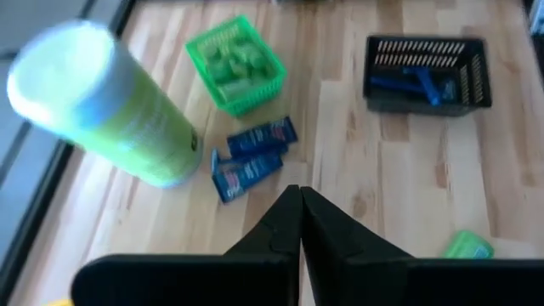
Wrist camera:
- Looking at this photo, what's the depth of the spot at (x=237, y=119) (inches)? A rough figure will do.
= 18
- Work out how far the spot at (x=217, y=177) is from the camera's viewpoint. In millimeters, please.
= 403
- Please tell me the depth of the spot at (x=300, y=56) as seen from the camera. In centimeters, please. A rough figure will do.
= 48
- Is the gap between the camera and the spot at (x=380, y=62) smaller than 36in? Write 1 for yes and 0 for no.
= 1
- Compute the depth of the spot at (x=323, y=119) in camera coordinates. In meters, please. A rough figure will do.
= 0.43
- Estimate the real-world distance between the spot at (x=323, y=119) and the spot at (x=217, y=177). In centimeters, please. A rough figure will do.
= 18
